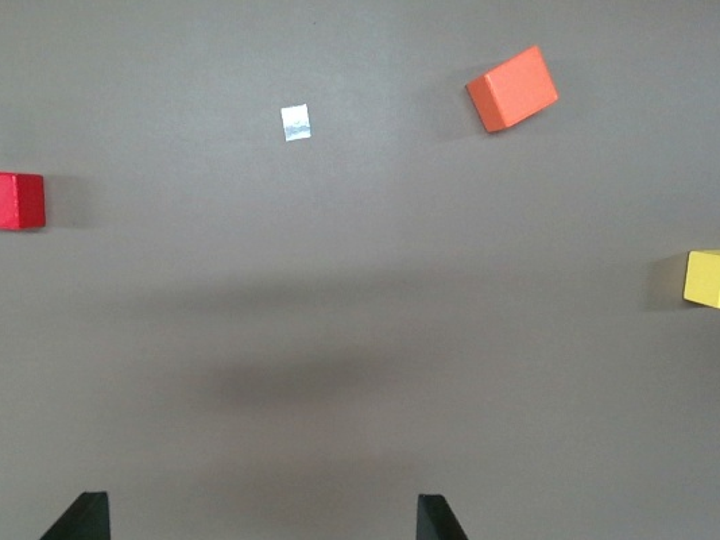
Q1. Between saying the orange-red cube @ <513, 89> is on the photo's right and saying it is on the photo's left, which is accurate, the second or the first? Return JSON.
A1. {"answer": "the first"}

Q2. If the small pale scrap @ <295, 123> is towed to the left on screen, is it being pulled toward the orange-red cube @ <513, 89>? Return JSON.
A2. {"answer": "no"}

